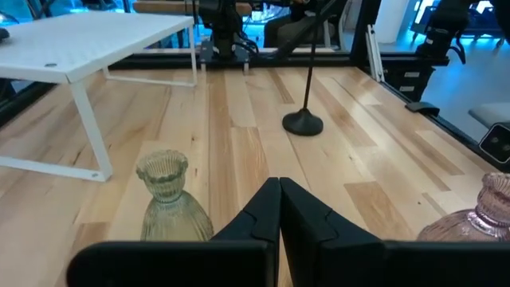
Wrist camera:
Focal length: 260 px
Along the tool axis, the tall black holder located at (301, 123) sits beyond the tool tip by 30.5 centimetres.
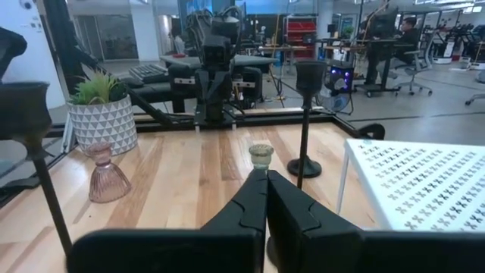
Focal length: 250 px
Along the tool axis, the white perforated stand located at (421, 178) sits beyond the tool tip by 9.8 centimetres.
